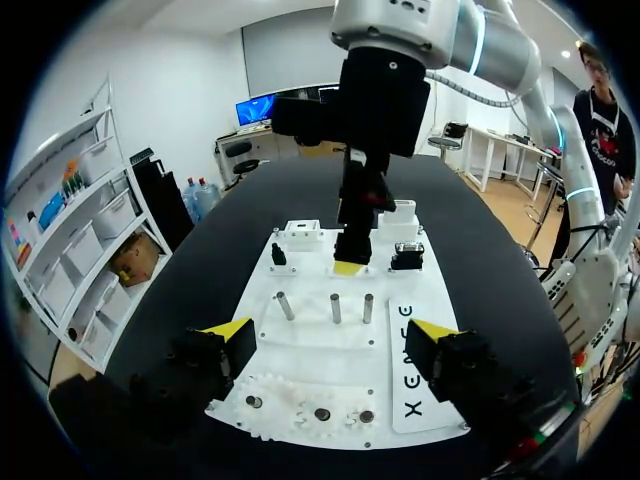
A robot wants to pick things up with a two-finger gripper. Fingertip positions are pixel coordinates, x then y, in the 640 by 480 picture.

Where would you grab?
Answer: [[374, 266], [431, 259]]

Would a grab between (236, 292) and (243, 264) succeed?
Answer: No

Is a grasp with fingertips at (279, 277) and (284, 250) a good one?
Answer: Yes

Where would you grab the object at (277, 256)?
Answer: [[262, 264], [301, 261]]

